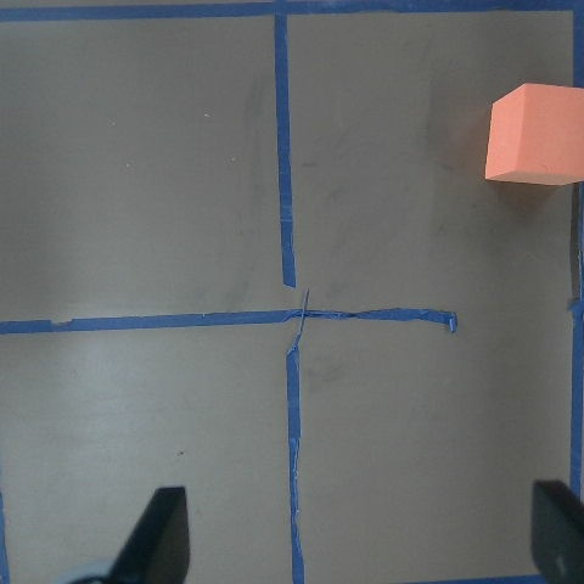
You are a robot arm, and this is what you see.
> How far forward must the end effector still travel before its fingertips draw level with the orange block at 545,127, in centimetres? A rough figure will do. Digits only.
24
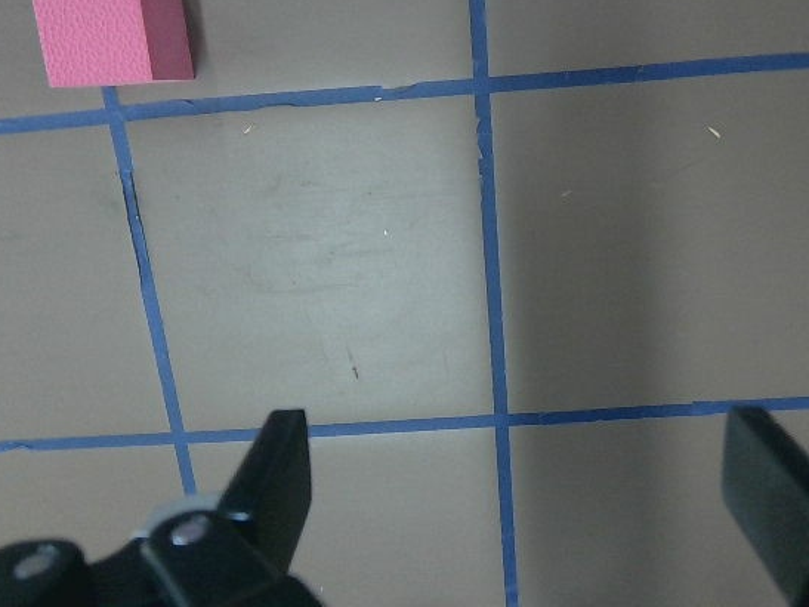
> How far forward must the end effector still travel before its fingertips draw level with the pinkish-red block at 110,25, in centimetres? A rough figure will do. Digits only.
23
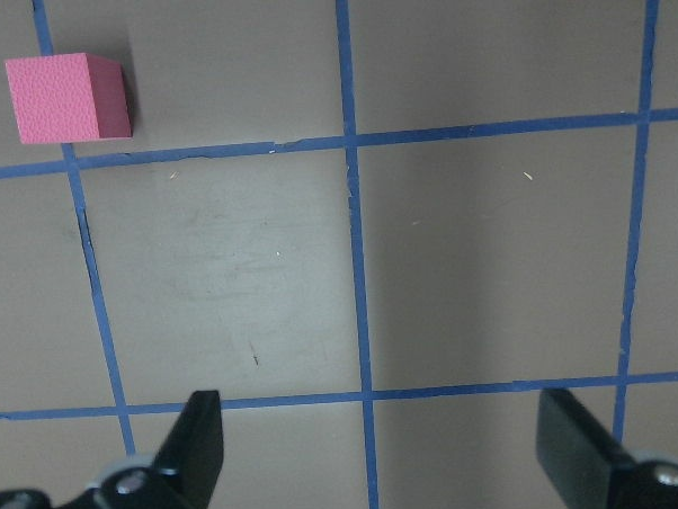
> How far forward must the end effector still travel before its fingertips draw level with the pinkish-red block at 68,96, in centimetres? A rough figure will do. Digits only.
23
